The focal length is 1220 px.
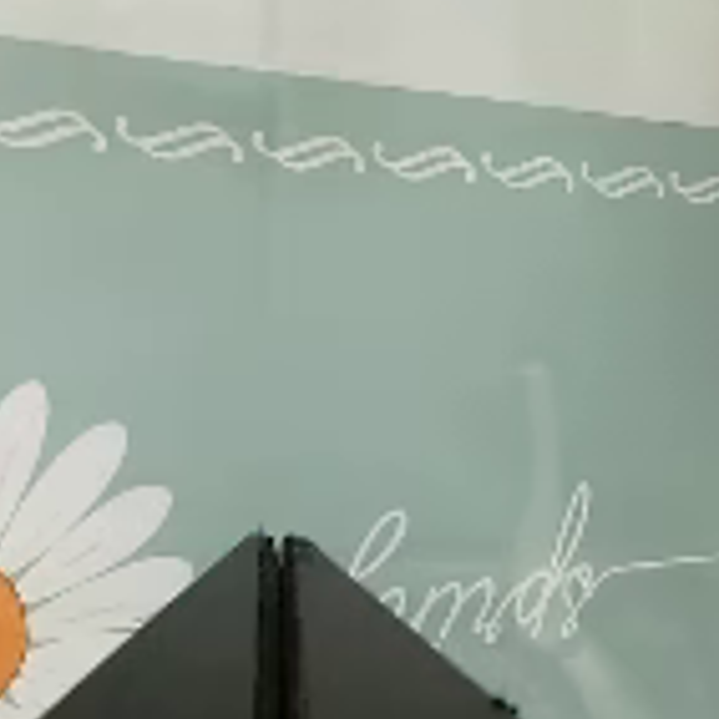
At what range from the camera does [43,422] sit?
10.70 inches

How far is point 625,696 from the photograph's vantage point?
369 mm

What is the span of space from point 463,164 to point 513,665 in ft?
0.464

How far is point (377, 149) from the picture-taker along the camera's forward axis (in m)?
0.316

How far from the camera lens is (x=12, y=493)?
0.880ft

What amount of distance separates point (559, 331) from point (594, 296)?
0.016m

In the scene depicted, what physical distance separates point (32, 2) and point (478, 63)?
0.122 meters

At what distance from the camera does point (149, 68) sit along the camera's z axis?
0.283 m

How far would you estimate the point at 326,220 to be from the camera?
0.309 meters

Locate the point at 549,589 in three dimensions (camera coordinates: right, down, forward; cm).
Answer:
(5.5, 6.6, 35.2)

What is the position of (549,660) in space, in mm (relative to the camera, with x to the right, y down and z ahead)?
(55, 87, 353)

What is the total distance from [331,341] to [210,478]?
47 mm

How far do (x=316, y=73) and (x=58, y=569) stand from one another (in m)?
0.137

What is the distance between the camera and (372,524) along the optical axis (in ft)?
1.048

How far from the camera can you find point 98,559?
0.919 feet

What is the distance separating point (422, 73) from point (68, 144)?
9.9cm

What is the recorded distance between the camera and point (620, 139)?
35.9cm

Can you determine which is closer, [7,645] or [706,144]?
[7,645]

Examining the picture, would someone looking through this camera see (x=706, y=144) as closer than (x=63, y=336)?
No

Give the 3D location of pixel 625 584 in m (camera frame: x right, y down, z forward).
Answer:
(0.080, 0.068, 0.367)
